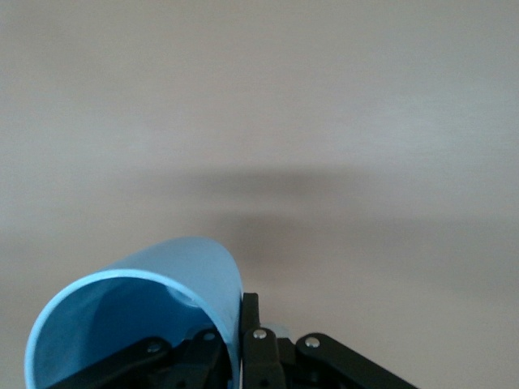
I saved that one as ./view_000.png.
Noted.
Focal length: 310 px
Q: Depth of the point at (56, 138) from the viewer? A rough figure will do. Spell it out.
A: four hundred thirty millimetres
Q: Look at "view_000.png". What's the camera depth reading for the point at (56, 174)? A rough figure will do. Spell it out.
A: four hundred thirty-seven millimetres
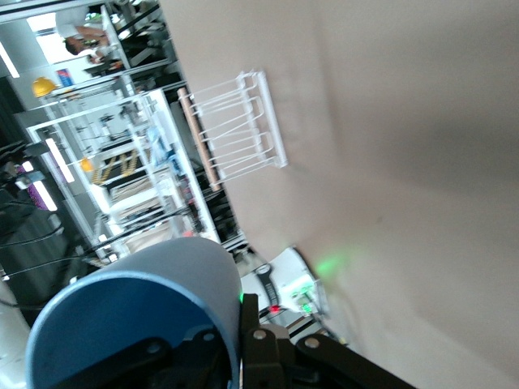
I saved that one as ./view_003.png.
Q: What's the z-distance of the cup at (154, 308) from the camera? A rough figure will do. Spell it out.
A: one hundred eighty-nine millimetres
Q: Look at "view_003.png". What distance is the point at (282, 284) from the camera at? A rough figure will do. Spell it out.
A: nine hundred ninety-six millimetres
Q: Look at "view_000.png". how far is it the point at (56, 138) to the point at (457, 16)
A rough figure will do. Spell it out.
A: four hundred ninety-one millimetres
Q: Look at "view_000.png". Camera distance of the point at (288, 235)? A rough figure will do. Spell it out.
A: three hundred fifty-three millimetres
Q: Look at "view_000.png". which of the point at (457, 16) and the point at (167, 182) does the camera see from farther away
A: the point at (167, 182)
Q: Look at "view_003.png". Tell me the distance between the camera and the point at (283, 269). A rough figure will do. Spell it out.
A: one thousand twenty-one millimetres
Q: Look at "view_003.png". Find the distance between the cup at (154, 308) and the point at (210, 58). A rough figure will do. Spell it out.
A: nine hundred ninety-five millimetres
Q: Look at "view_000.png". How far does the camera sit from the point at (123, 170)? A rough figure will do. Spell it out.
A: four hundred four millimetres
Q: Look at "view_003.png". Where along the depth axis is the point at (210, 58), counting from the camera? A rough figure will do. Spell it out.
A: one thousand thirty-one millimetres
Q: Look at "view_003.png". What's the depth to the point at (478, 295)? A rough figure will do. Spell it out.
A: four hundred fifteen millimetres
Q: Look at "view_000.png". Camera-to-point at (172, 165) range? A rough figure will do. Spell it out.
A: three hundred eighty-three millimetres
